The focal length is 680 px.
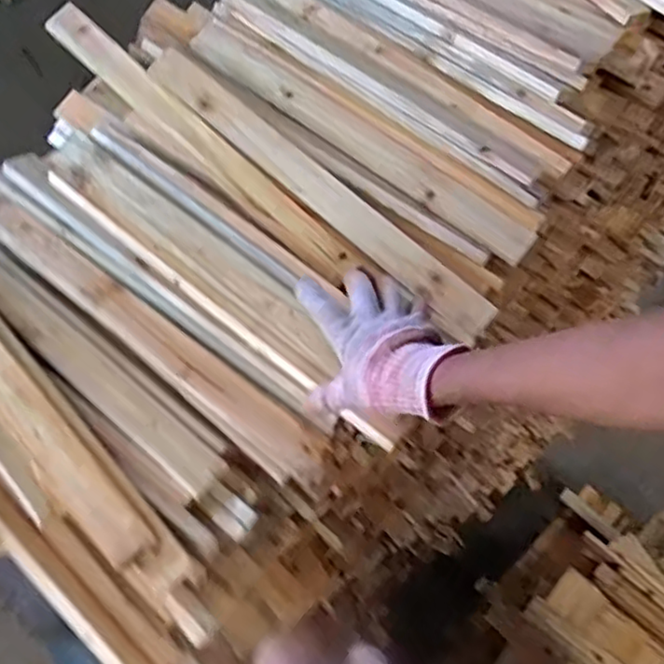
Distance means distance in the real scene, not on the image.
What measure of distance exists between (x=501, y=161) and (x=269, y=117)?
28.1 cm

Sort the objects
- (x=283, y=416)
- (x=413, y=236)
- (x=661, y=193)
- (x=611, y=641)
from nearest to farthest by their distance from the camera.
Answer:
(x=283, y=416), (x=413, y=236), (x=611, y=641), (x=661, y=193)

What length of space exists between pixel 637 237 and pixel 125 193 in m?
1.123

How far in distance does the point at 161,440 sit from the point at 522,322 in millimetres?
671

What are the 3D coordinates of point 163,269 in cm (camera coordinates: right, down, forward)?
(-18.4, -6.8, 73.8)

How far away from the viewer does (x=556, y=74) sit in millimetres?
761

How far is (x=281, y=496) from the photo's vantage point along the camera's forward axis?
0.751 metres

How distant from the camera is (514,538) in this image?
2.229 m

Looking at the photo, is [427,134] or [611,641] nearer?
[427,134]

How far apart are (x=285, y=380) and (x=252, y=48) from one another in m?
0.441

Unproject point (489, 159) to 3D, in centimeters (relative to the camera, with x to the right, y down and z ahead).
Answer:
(17.7, -19.5, 76.3)

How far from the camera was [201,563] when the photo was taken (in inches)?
25.46

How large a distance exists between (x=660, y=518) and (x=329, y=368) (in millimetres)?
1916

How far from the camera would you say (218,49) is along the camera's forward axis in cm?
85.5

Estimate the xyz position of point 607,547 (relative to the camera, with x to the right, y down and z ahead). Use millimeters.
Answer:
(755, 591, 1854)

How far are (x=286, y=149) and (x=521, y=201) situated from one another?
272 mm

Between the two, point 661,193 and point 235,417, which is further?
point 661,193

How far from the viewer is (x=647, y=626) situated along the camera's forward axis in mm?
1745

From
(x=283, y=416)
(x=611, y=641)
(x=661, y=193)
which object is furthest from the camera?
(x=661, y=193)

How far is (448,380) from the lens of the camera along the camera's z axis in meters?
0.514

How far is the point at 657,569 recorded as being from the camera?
6.017ft

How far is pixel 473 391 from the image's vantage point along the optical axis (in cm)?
50.4

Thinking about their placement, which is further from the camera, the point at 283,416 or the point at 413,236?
the point at 413,236
